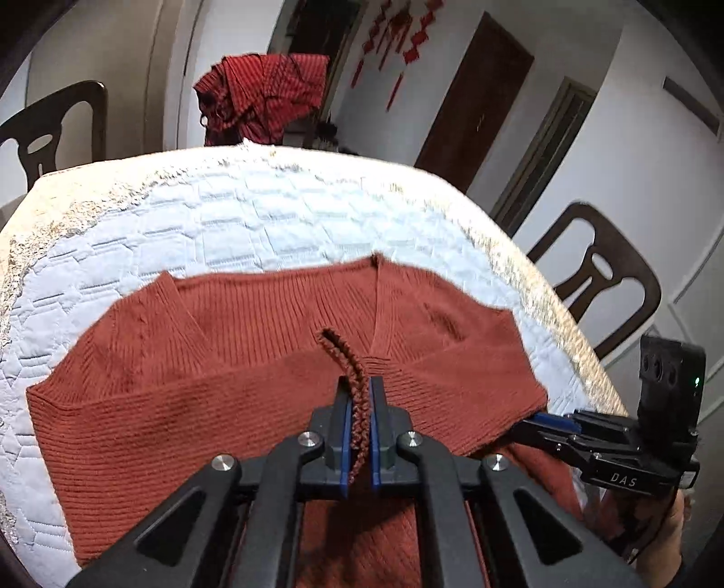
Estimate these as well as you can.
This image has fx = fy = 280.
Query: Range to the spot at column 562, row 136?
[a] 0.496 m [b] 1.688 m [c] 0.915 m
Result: [b]
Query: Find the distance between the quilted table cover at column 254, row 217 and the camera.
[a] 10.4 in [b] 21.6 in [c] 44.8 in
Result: [a]
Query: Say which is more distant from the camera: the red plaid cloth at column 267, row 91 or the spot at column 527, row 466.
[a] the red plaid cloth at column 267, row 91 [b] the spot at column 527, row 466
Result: [a]
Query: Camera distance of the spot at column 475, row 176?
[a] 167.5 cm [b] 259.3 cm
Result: [b]
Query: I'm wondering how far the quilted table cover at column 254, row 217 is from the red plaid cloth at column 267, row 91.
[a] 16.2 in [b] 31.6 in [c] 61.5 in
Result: [b]
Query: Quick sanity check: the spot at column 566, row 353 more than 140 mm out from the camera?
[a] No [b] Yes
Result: [b]
